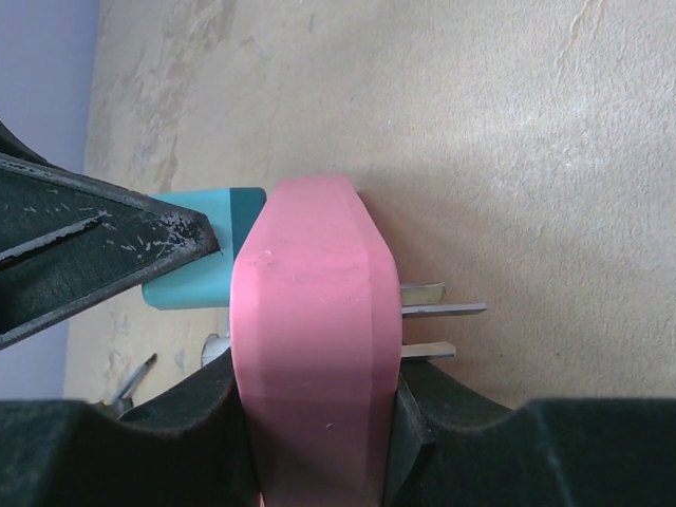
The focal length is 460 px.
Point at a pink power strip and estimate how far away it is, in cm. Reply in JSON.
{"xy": [316, 300], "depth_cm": 8.0}
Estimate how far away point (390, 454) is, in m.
0.098
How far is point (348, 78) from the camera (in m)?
0.218
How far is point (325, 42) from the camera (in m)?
0.234
